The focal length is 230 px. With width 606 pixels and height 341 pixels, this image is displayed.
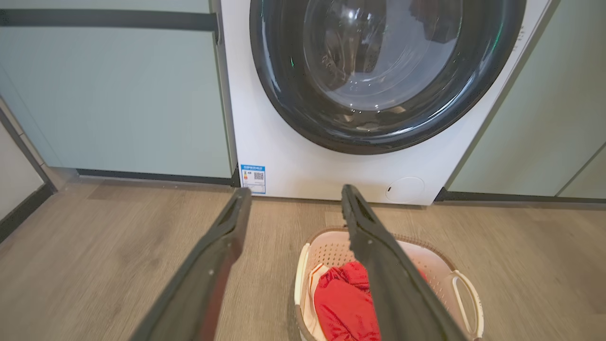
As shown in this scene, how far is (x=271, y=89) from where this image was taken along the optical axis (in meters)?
0.479

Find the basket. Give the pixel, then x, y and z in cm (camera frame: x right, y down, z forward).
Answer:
(327, 241), at (5.5, 17.1, 50.7)

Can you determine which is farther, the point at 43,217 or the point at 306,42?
the point at 43,217

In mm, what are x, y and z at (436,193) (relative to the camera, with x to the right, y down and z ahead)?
(416, 92, 714)

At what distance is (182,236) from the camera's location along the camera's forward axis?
2.053ft

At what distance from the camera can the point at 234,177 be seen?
0.708 metres

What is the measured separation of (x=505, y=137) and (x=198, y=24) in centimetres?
78.7

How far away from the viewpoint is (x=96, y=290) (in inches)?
19.65

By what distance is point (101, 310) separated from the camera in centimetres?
46.8

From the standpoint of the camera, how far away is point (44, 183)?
685 mm

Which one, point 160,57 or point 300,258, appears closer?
point 300,258

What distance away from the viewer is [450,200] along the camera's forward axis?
771 mm

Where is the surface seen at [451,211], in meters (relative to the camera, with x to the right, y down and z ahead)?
(0.506, 0.163, 0.775)

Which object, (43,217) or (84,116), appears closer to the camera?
(84,116)

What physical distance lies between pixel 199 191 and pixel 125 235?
0.740 ft

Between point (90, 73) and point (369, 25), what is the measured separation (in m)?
0.605

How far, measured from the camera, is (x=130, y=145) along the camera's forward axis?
61.9 cm

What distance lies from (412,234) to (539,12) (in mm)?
589
